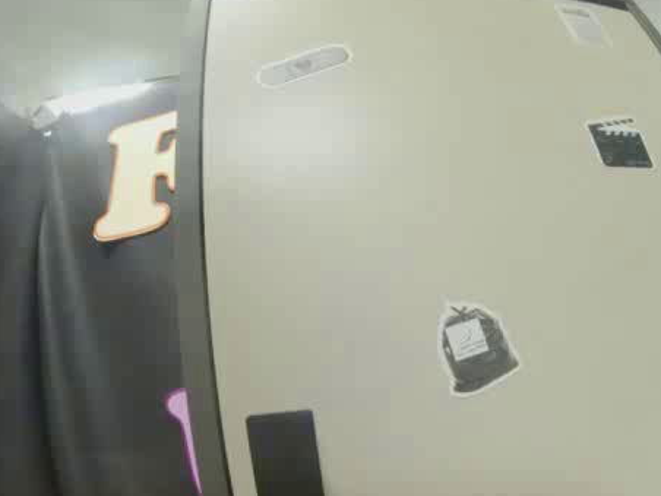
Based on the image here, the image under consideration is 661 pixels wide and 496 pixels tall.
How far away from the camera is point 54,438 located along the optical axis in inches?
29.40

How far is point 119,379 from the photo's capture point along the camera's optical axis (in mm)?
796

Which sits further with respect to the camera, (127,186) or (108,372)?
(127,186)

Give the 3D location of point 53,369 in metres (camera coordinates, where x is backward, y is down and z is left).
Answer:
(-0.796, 0.239, 0.546)

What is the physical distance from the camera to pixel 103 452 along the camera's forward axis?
2.439 ft

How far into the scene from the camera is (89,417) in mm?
771

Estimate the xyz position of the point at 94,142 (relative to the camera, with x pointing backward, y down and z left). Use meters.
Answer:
(-1.009, -0.309, 0.544)

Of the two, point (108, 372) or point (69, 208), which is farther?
point (69, 208)

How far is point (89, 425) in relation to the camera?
2.510 ft

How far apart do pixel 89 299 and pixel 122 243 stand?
0.140 meters

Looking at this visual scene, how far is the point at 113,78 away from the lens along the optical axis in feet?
4.168

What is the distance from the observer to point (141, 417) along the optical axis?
76.6 centimetres

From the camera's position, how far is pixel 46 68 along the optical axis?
1.339m

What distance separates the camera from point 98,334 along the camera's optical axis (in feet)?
2.727

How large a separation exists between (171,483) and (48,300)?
0.485m

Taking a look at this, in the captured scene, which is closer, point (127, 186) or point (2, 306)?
point (2, 306)

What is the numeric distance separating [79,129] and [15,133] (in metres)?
0.173

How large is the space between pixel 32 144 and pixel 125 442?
2.616ft

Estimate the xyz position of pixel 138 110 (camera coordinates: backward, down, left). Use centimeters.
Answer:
(-103.4, -39.2, 44.6)

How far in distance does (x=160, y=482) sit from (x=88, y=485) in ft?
0.517

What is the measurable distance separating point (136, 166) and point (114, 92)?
0.307 meters
